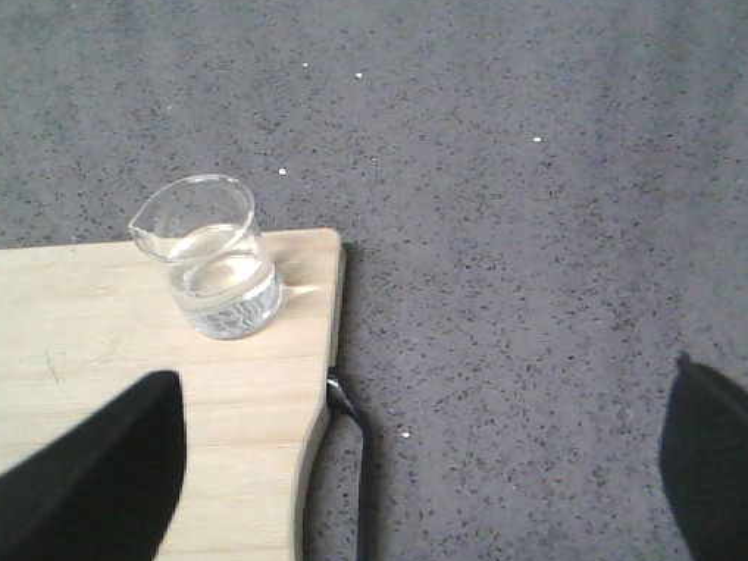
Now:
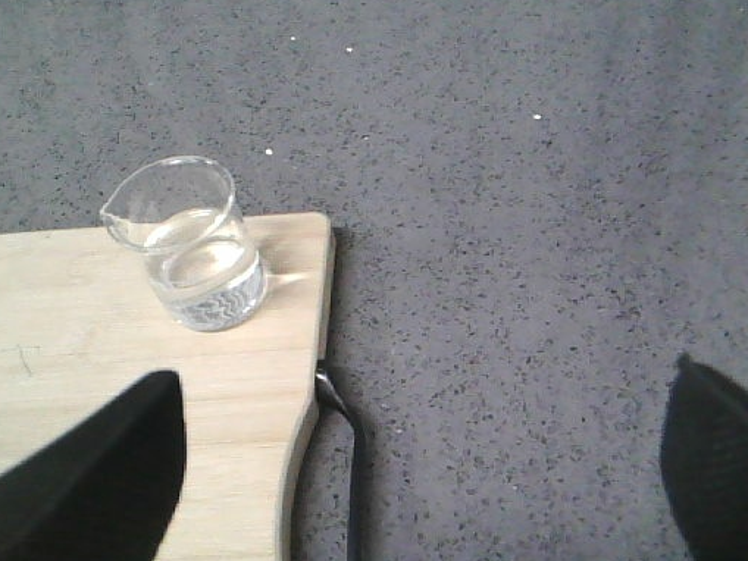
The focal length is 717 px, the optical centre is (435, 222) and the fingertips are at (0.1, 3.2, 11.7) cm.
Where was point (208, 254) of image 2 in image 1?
[226, 267]
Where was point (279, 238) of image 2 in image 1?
[293, 253]
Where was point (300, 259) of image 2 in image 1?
[312, 272]
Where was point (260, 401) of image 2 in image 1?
[274, 405]
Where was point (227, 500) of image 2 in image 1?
[243, 496]
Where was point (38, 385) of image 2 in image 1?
[65, 390]
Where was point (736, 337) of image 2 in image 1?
[725, 347]
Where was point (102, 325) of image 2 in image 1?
[125, 333]
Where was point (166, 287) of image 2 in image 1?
[188, 296]
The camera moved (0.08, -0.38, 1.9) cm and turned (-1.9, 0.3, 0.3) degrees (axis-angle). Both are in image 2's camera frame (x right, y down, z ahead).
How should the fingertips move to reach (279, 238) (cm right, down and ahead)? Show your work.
Same point in image 1: (293, 253)
Lens distortion: small
With the camera's turn undone = (293, 253) rotated by (1.9, -0.3, -0.3) degrees = (289, 230)
Shift in x = 289 − 279 = 10 px
Pixels from centre = 289 − 435 = -146 px
Depth = (focal length × move right − pixels from centre × move ahead) / shift = (717 × 0.08 − (-146) × 1.9) / 10 = (57.36 − (-277.4)) / 10 = 334.76 / 10 = 33.5 cm
Right of the camera = (x − centre x) × depth / focal length = (279 − 435) × 33.5 / 717 = -7.3 cm
Down from the camera = (y − centre y) × depth / focal length = (238 − 222) × 33.5 / 717 = 0.7 cm
Offset = (right, down, depth) − fingertips = (-7.3, 0.7, 33.5) − (0.1, 3.2, 11.7) = (-7.4, -2.5, 21.8) cm
Between the fingers? no
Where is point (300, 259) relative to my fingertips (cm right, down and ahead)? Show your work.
Same point in image 1: (312, 272)
Lens distortion: small
With the camera's turn undone = (312, 272) rotated by (1.9, -0.3, -0.3) degrees = (309, 249)
Shift in y = 249 − 259 = -10 px
Pixels from centre = 249 − 222 = 27 px
Depth = (focal length × move down − pixels from centre × move ahead) / shift = (717 × (-0.38) − 27 × 1.9) / (-10) = (-272.46 − 51.3) / (-10) = -323.76 / (-10) = 32.4 cm
Right of the camera = (x − centre x) × depth / focal length = (300 − 435) × 32.4 / 717 = -6.1 cm
Down from the camera = (y − centre y) × depth / focal length = (259 − 222) × 32.4 / 717 = 1.7 cm
Offset = (right, down, depth) − fingertips = (-6.1, 1.7, 32.4) − (0.1, 3.2, 11.7) = (-6.2, -1.5, 20.7) cm
Between the fingers? no
